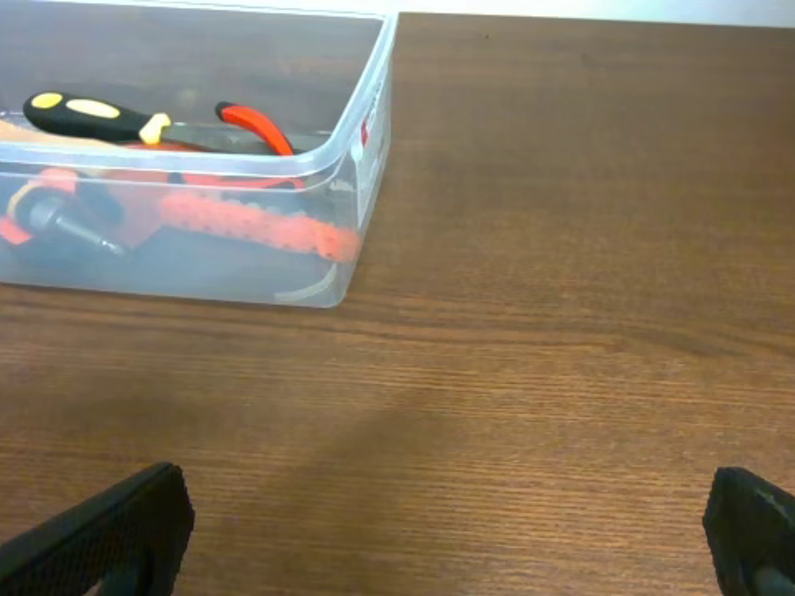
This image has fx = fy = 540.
Prompt: can u tell if the container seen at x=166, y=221 is left or right of gripper
Format: JSON
Response: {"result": "left"}

